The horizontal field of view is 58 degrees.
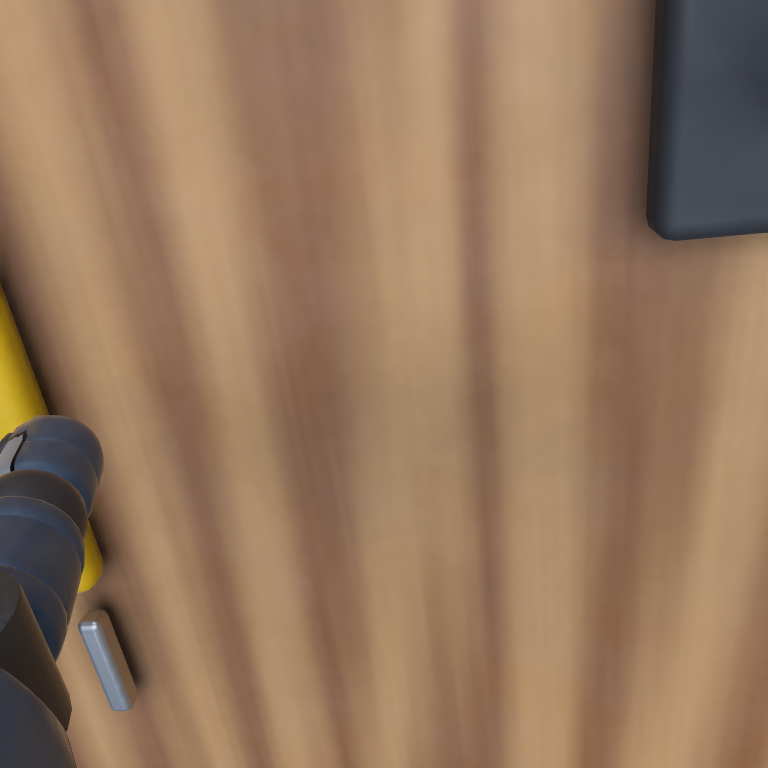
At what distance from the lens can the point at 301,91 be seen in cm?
18.7

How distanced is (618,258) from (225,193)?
116 mm

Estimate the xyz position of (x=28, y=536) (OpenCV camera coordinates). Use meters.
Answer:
(-0.050, 0.022, 0.097)

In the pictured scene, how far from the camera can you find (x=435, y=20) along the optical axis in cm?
17.7

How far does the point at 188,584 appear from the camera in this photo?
0.887ft

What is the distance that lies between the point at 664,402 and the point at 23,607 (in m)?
0.19

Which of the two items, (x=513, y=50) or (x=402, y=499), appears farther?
(x=402, y=499)

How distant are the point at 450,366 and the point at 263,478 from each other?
0.08 meters

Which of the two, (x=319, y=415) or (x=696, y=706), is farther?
(x=696, y=706)

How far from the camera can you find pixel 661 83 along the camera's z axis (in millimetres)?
167

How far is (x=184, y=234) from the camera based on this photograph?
0.21 meters

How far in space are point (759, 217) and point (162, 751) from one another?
323mm

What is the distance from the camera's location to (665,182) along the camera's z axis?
17.4 centimetres

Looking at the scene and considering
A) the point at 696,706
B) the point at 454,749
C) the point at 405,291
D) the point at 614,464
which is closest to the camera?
the point at 405,291

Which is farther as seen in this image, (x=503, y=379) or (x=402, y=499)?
(x=402, y=499)

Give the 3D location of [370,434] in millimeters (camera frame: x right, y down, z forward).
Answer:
(-5, 17, 233)

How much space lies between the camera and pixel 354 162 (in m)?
0.19

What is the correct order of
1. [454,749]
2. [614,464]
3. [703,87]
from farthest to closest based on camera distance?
1. [454,749]
2. [614,464]
3. [703,87]

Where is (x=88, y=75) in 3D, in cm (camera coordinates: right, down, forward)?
(-8.2, -8.6, 19.0)

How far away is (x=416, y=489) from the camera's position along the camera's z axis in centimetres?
24.1

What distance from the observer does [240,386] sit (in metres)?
0.23

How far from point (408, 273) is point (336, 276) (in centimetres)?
2.2

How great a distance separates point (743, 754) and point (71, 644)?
0.936ft
